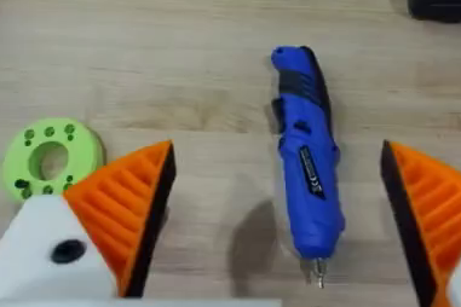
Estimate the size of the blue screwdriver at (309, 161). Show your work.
Real size: about 20.9 cm
Endpoints: (294, 48), (325, 270)
Apparent size = sqrt((325 - 294)^2 + (270 - 48)^2) = 224 px
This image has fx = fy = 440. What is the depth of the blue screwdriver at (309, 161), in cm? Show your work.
Distance = focal length * real size / apparent size = 440 * 20.9 / 224 = 41.1 cm
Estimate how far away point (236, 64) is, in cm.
46.5
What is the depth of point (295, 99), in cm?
41.4
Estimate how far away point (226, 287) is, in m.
0.40
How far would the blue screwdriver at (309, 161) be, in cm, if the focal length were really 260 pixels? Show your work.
Distance = focal length * real size / apparent size = 260 * 20.9 / 224 = 24.3 cm
